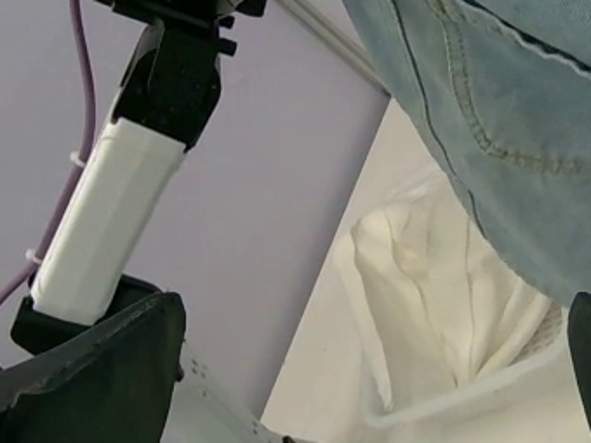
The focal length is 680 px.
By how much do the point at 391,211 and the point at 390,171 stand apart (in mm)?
372

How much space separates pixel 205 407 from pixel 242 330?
485mm

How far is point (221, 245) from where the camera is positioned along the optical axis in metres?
1.103

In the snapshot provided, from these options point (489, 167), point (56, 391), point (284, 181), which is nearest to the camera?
point (56, 391)

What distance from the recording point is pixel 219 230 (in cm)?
110.6

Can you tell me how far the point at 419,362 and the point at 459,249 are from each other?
131 millimetres

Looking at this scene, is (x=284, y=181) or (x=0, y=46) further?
(x=284, y=181)

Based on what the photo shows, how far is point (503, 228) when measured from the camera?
369 mm

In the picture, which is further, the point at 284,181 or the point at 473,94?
the point at 284,181

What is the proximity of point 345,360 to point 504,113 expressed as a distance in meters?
0.714

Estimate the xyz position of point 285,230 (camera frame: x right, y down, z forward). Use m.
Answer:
(-0.013, 0.015, 1.175)

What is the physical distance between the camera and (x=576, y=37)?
248 millimetres

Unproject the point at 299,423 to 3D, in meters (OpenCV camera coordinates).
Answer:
(0.008, 0.290, 0.984)

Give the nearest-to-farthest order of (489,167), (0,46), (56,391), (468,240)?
(56,391), (489,167), (468,240), (0,46)

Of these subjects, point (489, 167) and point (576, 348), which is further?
point (489, 167)

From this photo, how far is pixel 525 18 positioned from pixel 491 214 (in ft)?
0.440

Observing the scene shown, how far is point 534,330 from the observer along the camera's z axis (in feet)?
2.256

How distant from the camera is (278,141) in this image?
1188 mm

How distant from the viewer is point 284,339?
1.151m

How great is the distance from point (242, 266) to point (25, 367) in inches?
40.02

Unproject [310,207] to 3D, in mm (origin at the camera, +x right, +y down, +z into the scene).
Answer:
(29, -24, 1209)

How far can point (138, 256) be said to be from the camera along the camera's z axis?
1027 mm

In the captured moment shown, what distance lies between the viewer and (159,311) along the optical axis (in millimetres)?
139
